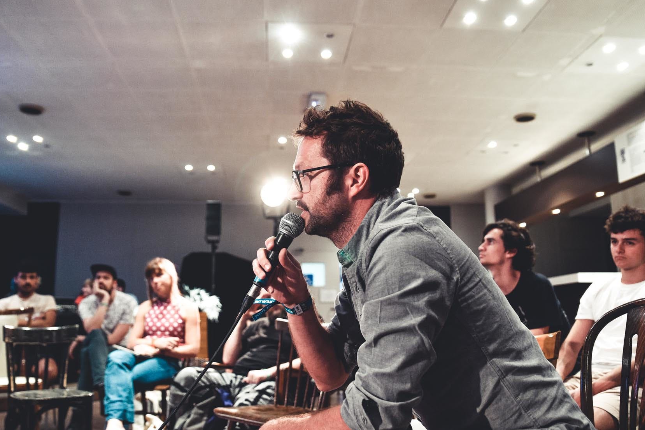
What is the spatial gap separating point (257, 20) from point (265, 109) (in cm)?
176

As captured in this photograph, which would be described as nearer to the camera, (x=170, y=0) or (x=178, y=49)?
(x=170, y=0)

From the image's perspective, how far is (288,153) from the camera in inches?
291

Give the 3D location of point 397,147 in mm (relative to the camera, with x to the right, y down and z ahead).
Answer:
(187, -169, 1234)

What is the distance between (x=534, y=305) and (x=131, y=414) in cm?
248

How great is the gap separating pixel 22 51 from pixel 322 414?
4.90 meters

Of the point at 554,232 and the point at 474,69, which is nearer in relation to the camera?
the point at 474,69

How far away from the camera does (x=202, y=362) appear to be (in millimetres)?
3432

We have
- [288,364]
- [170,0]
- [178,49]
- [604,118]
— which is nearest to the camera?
[288,364]

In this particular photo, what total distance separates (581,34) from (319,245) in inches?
269

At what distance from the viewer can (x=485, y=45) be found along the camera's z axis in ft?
14.9

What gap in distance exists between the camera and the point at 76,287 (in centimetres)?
979

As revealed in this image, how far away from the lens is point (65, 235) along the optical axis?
32.8 feet

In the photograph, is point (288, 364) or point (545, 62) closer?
point (288, 364)

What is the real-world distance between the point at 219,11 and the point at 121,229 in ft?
24.2

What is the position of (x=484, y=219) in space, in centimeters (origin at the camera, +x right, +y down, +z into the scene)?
(349, 11, 1067)

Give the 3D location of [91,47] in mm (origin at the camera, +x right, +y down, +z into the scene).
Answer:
(-2118, -1529, 4423)

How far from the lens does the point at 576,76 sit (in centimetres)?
521

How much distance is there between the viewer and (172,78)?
5.02 meters

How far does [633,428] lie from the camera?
1.23 meters

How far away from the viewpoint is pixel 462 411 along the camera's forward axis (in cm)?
93

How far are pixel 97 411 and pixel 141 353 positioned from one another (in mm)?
2405

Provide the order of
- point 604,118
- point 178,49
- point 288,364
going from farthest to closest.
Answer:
point 604,118 > point 178,49 > point 288,364
